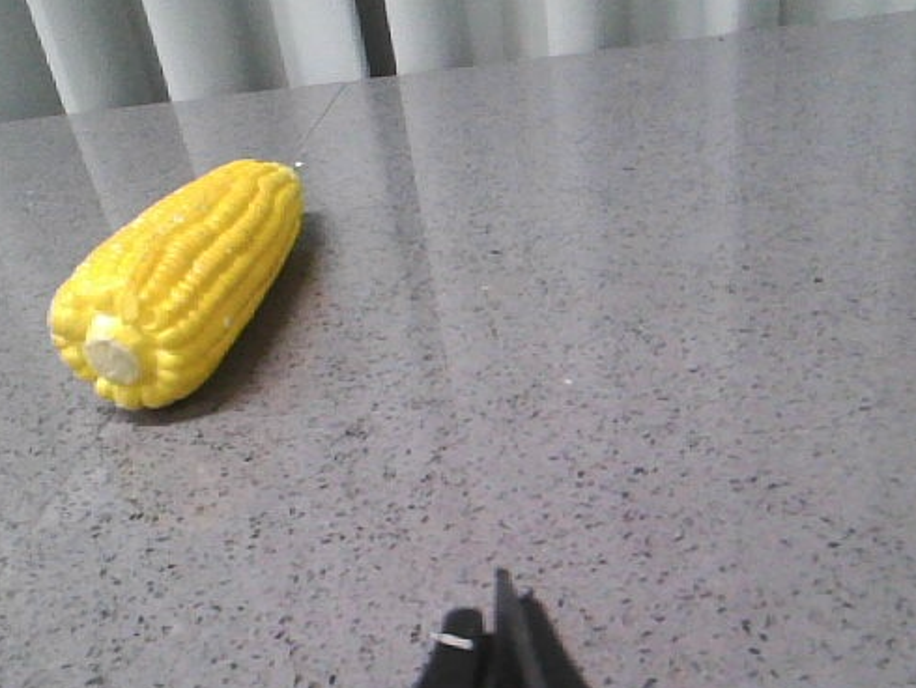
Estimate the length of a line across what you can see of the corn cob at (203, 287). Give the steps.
Real size ≈ 5.1 cm
Edge pixels: (135, 219), (243, 327)
Size in the image = sqrt((243 - 135)^2 + (327 - 219)^2) = 153 px
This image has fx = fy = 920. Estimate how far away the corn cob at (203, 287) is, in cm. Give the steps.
Depth = focal length * real size / size in the image = 920 * 5.1 / 153 = 30.7 cm
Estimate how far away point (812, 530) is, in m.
0.214
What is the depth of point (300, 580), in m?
0.221
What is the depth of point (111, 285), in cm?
27.5
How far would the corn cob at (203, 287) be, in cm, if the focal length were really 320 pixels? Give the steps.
Depth = focal length * real size / size in the image = 320 * 5.1 / 153 = 10.7 cm
